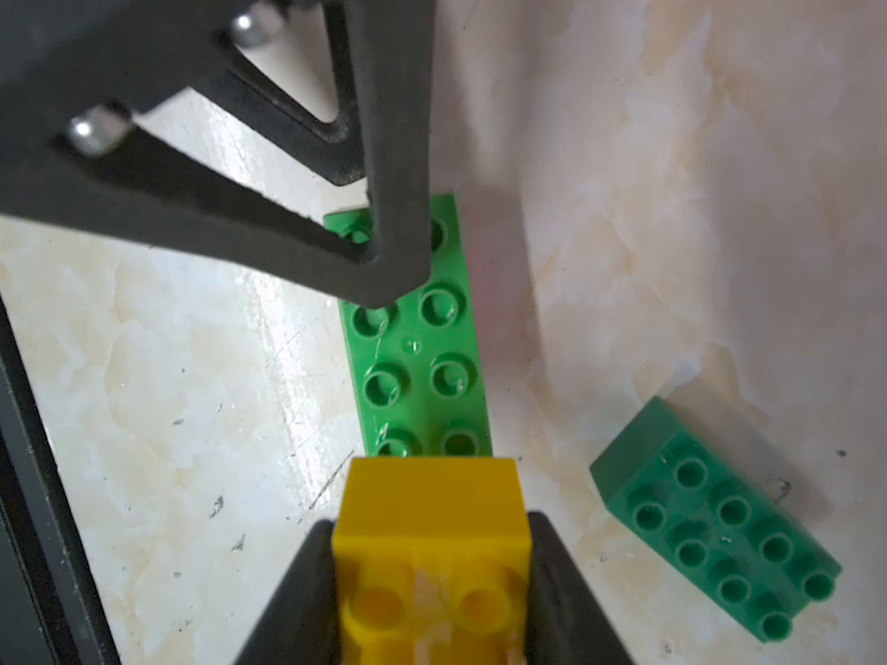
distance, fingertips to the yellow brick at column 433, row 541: 0.016 m
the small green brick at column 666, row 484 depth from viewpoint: 0.147 m
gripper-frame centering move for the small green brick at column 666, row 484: 0.065 m to the right, 0.031 m down
